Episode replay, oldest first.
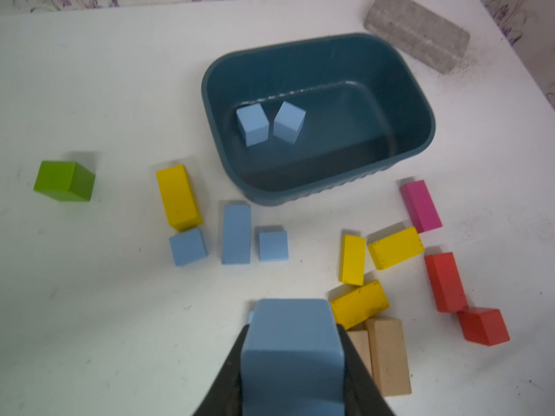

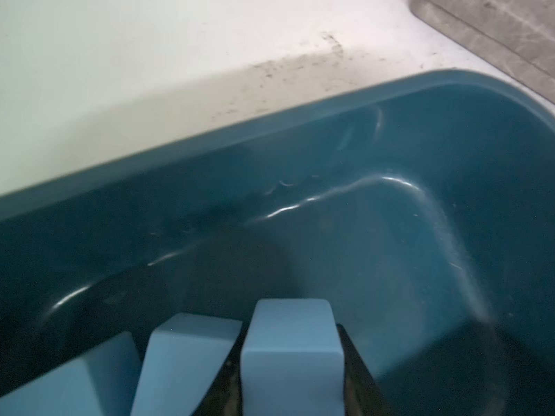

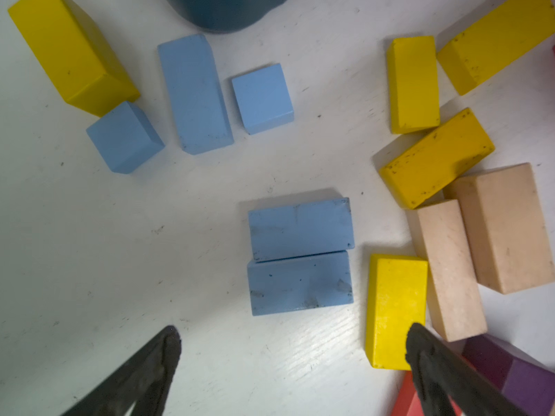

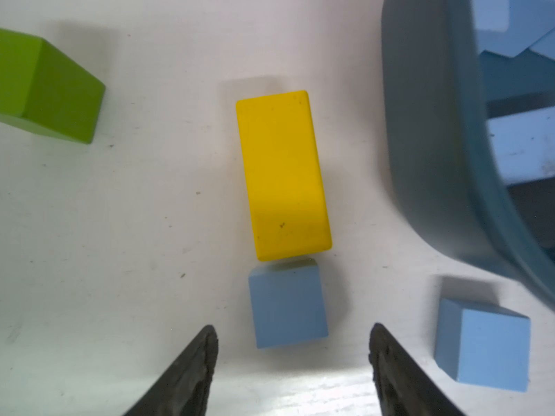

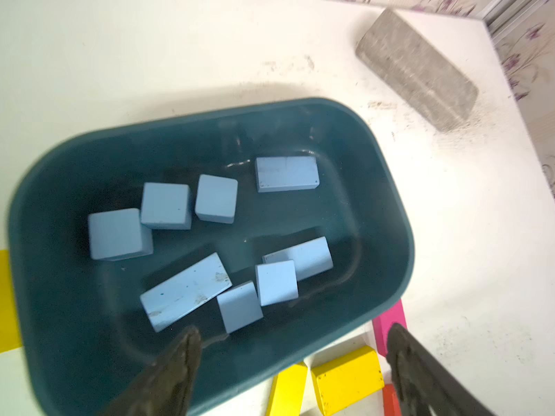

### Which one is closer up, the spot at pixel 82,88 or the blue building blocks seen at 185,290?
blue building blocks seen at 185,290

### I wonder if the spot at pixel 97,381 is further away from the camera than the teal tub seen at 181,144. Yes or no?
no

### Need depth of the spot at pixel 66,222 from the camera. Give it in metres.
0.165

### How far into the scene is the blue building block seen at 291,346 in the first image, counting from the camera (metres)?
0.073

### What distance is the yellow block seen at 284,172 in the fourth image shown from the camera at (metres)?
0.085

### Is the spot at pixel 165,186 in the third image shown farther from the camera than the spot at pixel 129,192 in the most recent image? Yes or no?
no

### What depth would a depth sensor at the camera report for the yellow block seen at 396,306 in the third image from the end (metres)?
0.132

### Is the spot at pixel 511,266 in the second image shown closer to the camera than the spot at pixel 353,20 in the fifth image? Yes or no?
yes

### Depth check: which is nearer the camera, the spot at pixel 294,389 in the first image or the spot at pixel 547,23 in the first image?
spot at pixel 294,389 in the first image

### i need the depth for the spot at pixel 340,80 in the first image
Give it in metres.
0.328

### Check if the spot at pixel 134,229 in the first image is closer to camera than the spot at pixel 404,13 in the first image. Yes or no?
yes

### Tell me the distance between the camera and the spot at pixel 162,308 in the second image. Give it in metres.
0.113

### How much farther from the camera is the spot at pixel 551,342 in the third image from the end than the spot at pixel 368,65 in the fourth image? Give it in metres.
0.021

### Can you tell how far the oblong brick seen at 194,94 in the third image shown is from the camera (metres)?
0.139

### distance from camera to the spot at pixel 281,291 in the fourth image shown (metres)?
0.097

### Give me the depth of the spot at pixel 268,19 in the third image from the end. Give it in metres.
0.149

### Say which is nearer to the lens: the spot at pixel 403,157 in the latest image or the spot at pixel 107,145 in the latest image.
spot at pixel 107,145 in the latest image

